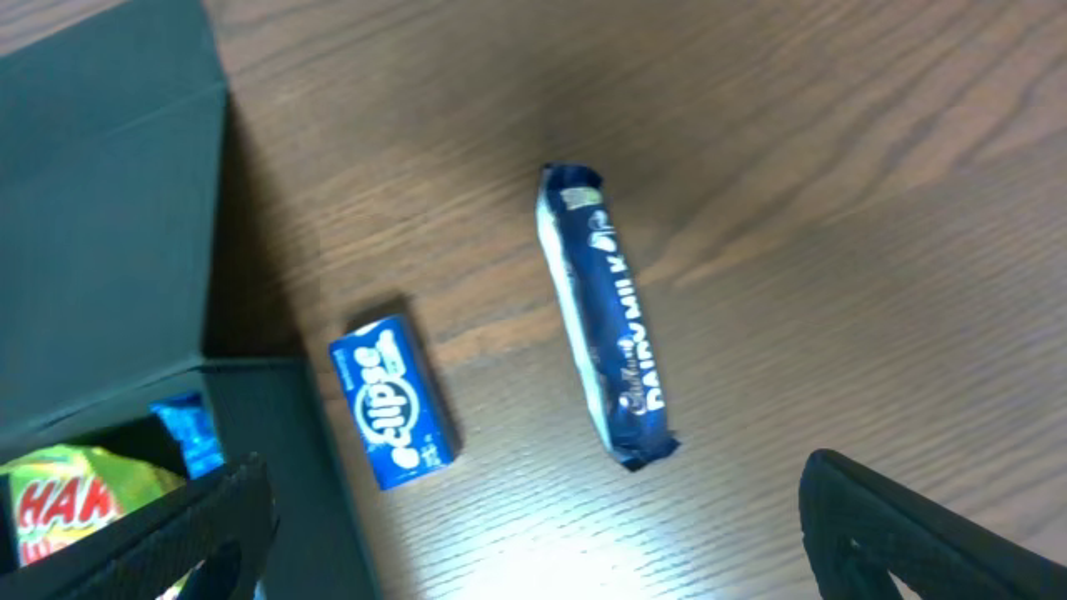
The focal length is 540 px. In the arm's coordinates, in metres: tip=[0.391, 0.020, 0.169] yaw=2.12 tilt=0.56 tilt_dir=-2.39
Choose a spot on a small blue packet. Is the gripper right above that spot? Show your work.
Small blue packet: at (576, 232)
Spot straight below the gripper: (574, 409)
Offset right in the picture: about 0.002 m
Offset up in the picture: about 0.084 m
Picture right, in the arm's axes = (cos(yaw), sin(yaw)) = (cos(2.12), sin(2.12)) = (-0.522, 0.853)
Picture up, in the arm's axes = (-sin(yaw), cos(yaw)) = (-0.853, -0.522)
Move = offset right * picture right + offset up * picture up = 0.002 * (-0.522, 0.853) + 0.084 * (-0.853, -0.522) = (-0.073, -0.042) m
Goal = tip + move = (0.391, 0.020) + (-0.073, -0.042) = (0.318, -0.022) m
Length of the move = sqrt((-0.073)^2 + (-0.042)^2) = 0.084 m
Lined up (within 0.02 m)? 0.084 >= 0.02, so no
